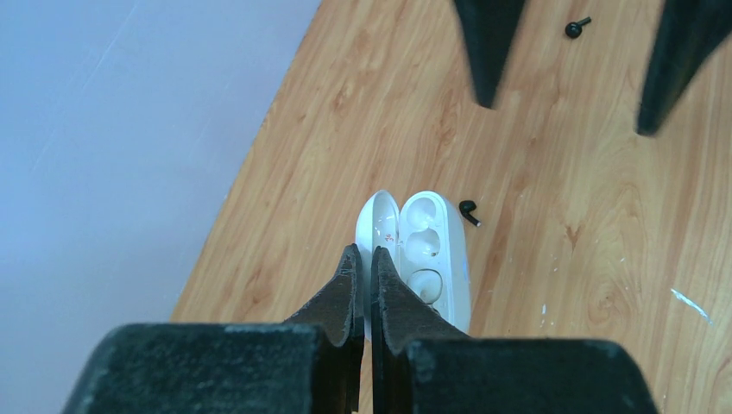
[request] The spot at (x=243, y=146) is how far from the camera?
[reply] about 24.5 inches
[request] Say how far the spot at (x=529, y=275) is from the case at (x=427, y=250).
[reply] about 9.5 inches
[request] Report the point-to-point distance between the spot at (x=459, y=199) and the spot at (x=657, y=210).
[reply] about 7.1 inches
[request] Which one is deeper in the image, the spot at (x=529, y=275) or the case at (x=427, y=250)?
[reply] the spot at (x=529, y=275)
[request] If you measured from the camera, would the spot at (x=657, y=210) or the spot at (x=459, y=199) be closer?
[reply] the spot at (x=657, y=210)
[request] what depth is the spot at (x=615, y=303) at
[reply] about 12.3 inches
